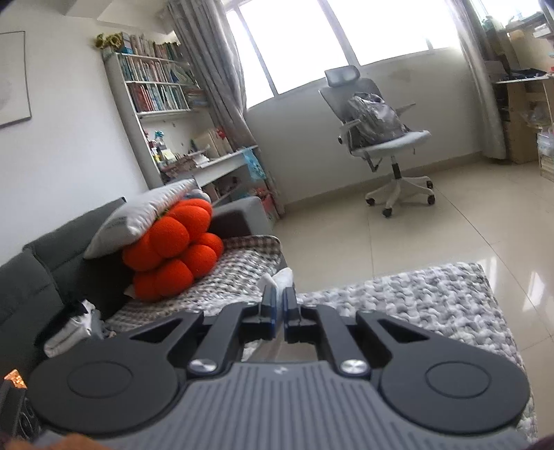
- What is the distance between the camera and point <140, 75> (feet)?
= 4.8
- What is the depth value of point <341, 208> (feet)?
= 7.1
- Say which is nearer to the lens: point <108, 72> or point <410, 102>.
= point <108, 72>
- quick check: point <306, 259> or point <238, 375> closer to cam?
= point <238, 375>
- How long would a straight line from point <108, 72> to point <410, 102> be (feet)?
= 8.1
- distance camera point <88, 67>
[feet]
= 3.7
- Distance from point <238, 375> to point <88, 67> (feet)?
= 6.7
